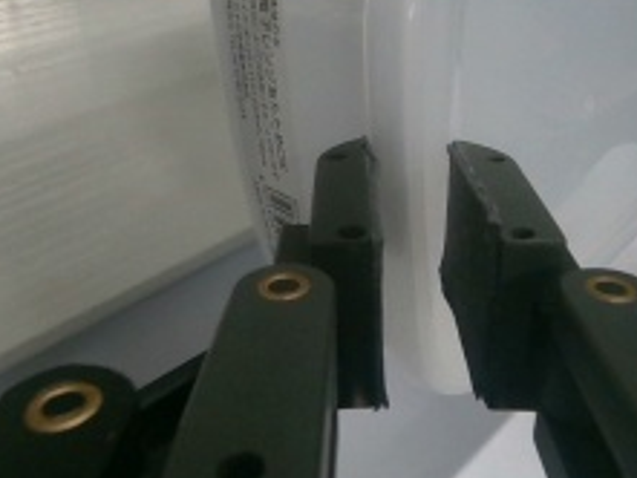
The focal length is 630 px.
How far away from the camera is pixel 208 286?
21.2cm

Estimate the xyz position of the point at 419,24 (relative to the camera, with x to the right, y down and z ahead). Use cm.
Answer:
(1.7, -3.7, 10.5)

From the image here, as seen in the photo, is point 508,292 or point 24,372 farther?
point 24,372

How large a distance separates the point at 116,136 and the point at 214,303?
0.07 m

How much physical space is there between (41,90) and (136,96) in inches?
1.23

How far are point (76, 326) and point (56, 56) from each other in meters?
0.11

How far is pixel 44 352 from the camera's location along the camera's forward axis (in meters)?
0.19

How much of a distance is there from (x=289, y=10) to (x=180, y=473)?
3.94 inches

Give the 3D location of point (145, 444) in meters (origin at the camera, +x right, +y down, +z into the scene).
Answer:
(-0.017, 0.021, 0.066)

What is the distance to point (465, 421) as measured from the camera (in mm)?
205

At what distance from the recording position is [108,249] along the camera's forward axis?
0.631ft

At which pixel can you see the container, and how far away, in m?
(537, 38), 0.141 m

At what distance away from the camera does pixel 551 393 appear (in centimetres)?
8.1

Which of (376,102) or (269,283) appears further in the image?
(376,102)

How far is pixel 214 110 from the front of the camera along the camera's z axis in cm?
23.6

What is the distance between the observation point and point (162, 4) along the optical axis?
0.27 m

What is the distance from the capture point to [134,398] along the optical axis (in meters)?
0.06

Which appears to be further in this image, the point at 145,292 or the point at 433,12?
the point at 145,292
